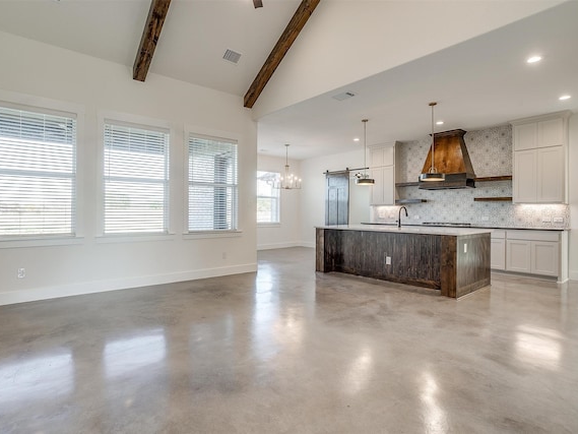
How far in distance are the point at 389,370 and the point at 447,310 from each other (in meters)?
1.97

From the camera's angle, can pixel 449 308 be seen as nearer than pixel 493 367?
No

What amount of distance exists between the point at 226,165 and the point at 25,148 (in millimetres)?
3031

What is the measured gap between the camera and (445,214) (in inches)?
307

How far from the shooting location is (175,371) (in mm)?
2402

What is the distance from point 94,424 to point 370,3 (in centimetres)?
498

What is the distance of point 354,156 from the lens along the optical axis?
383 inches

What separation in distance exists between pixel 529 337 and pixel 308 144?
675 cm

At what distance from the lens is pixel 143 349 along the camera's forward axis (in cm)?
279

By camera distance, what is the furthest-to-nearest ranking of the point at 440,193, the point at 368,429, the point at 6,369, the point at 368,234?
the point at 440,193 → the point at 368,234 → the point at 6,369 → the point at 368,429

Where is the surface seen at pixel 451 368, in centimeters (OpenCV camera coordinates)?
(128, 119, 253)

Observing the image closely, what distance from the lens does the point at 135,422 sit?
181 centimetres

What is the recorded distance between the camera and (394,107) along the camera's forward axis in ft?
18.4

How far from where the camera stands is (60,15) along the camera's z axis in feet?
13.0

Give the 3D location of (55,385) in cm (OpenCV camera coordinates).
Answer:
(-165, 119, 218)

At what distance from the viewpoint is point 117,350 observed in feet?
9.07

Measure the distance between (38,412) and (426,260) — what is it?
193 inches

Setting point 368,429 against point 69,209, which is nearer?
point 368,429

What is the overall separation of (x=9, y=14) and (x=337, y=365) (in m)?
5.46

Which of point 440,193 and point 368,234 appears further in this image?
point 440,193

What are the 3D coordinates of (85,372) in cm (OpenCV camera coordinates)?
(-156, 119, 237)

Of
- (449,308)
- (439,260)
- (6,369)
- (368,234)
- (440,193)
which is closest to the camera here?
(6,369)

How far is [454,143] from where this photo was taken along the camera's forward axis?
713 centimetres
